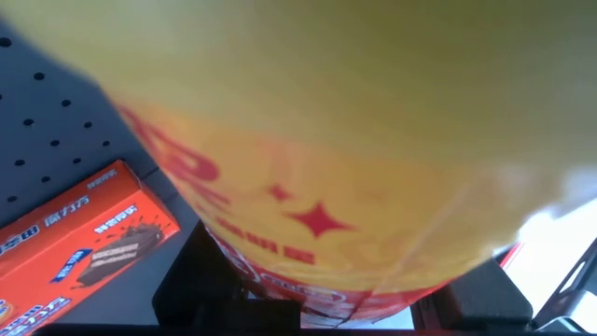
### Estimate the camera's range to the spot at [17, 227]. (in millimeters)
215 mm

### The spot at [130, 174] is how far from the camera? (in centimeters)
24 cm

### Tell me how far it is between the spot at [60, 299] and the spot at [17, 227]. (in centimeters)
8 cm

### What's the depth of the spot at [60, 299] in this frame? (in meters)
0.26 m

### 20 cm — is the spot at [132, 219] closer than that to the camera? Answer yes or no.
No

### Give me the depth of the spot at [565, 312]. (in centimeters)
38 cm

